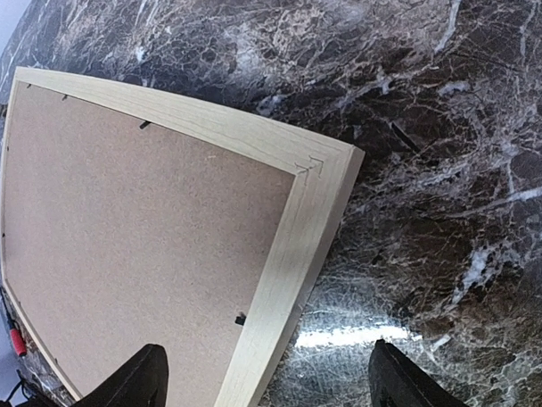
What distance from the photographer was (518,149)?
9.7 cm

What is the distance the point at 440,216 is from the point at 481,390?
91 millimetres

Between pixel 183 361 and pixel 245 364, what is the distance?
0.050 m

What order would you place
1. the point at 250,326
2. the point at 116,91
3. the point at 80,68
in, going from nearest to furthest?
the point at 250,326 < the point at 116,91 < the point at 80,68

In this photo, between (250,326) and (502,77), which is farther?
(250,326)

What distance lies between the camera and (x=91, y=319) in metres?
0.212

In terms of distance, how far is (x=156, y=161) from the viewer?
0.164m

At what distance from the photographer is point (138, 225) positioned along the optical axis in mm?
173

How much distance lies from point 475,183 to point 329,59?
0.086m

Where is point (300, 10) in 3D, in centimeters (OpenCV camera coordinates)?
(1.6, -10.0, 13.6)

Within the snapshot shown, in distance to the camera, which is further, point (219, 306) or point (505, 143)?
point (219, 306)

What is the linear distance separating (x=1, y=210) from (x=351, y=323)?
0.474m

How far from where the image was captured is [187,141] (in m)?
0.154

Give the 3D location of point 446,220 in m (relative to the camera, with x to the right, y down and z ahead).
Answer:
(0.074, 0.007, 0.114)

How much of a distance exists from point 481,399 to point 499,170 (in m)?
0.110

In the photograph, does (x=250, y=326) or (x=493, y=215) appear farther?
(x=250, y=326)

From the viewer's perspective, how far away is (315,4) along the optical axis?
132mm

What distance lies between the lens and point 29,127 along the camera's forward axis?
0.258m

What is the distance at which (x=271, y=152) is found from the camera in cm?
12.7

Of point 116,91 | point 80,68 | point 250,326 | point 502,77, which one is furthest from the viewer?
point 80,68

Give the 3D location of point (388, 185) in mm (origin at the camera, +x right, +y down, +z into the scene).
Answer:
(50, -8, 125)

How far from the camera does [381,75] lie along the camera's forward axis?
0.400ft

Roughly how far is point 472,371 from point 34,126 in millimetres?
410
